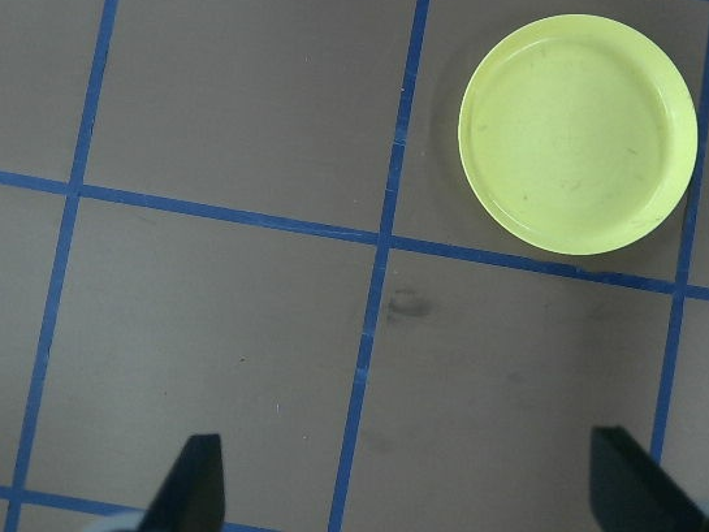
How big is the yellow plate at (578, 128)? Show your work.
Physical size ≈ 18.4 cm
Edges: (493, 49), (663, 219)
Apparent size = √((663 − 493)² + (219 − 49)²) = 240 px
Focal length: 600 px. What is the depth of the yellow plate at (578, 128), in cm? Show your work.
Depth = focal length × physical size ÷ apparent size = 600 × 18.4 ÷ 240 = 46.0 cm
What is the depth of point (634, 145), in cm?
47.3
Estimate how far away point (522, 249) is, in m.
0.472
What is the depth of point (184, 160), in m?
0.470
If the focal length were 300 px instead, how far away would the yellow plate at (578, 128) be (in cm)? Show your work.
Depth = focal length × physical size ÷ apparent size = 300 × 18.4 ÷ 240 = 23.0 cm
